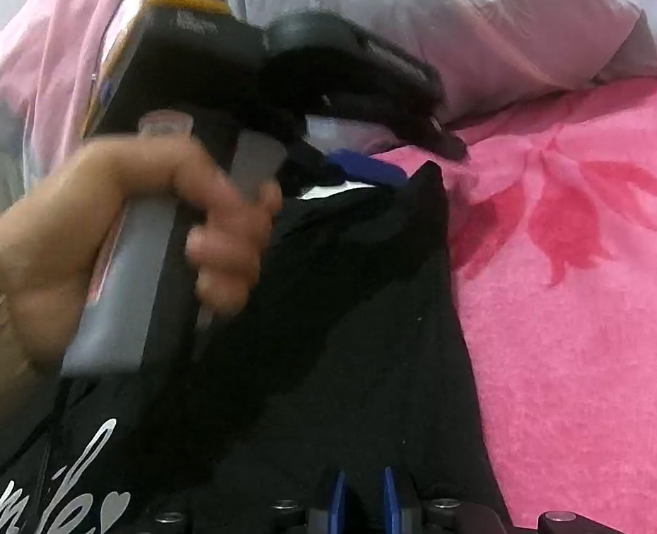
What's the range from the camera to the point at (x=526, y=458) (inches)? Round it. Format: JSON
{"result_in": 5}

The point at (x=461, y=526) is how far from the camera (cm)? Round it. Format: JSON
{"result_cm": 8}

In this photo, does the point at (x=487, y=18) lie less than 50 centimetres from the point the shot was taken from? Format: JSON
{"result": true}

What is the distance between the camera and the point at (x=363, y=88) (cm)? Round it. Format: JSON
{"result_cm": 23}

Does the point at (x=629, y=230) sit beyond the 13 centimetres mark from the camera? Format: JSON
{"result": true}

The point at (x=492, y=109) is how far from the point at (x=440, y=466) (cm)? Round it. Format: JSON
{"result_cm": 29}

